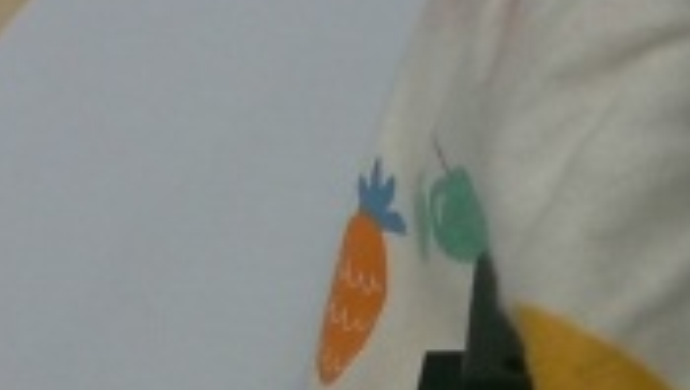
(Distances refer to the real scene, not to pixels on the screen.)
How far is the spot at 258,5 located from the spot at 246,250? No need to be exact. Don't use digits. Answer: nine centimetres
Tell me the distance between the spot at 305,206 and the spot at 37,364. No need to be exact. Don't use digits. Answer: nine centimetres
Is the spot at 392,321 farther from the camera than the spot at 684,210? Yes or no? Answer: yes
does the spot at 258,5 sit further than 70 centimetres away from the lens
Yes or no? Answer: no
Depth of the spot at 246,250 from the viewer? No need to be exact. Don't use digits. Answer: twenty-four centimetres
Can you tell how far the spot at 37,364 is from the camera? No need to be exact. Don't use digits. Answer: twenty-six centimetres
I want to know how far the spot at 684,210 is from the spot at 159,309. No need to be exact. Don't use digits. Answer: twenty centimetres
